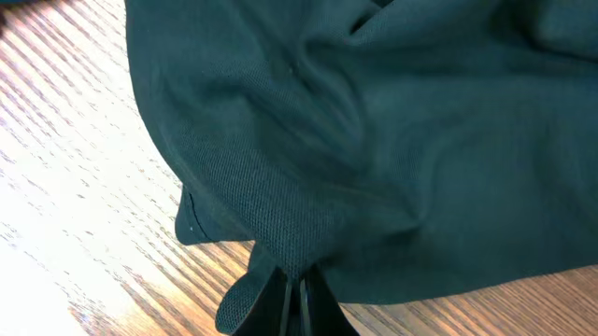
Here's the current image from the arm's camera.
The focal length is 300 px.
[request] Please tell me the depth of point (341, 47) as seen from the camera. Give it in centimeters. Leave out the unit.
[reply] 16.3
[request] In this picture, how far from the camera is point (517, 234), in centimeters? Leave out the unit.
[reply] 16.8
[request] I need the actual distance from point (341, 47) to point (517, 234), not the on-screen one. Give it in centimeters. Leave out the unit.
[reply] 14.3
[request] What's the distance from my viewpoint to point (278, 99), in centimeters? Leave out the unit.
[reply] 16.1
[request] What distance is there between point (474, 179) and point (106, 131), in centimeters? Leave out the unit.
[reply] 20.0
